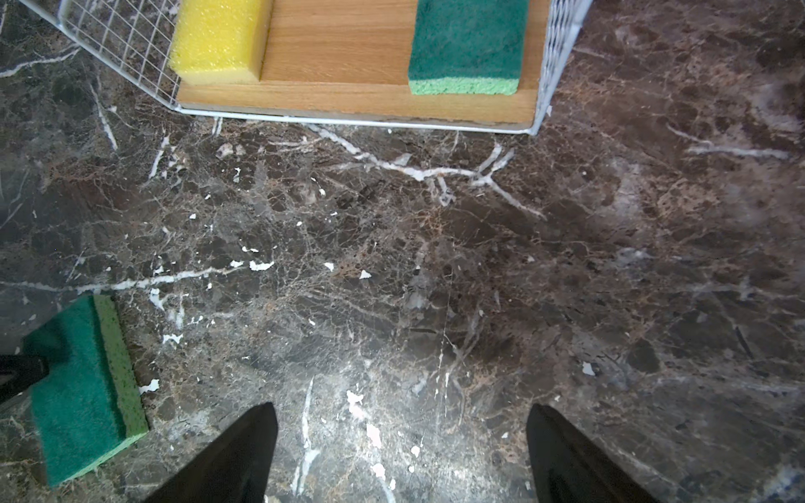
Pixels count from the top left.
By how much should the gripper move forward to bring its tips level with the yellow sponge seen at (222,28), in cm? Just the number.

20.6

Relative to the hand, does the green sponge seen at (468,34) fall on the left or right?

right

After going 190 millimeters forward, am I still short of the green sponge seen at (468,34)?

No.

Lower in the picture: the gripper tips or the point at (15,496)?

The point at (15,496).

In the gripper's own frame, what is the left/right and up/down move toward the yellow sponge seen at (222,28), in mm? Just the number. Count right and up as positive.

-139, 139

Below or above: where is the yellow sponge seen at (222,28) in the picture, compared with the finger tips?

Above.

